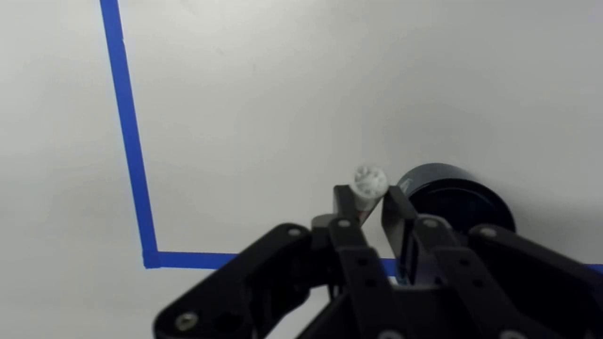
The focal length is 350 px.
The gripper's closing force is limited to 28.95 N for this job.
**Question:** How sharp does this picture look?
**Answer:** It looks a little soft, without much fine detail.

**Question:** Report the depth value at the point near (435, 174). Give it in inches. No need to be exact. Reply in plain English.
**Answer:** 12 inches, roughly.

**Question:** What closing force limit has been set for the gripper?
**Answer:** 28.95 N

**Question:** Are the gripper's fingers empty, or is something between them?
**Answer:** Something is between them

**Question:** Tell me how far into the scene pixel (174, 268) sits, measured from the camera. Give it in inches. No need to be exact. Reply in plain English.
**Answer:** The depth is 19 inches.

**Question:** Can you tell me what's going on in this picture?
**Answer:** A black robotic gripper holds a small object with a whitish end beside a dark round container, over a pale surface marked with blue lines.

